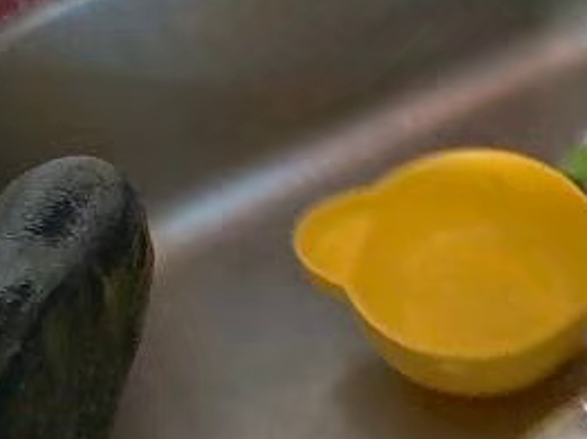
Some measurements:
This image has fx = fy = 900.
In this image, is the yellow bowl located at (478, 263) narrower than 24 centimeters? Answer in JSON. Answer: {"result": true}
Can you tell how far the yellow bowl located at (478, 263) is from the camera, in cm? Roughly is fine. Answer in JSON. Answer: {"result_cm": 38}
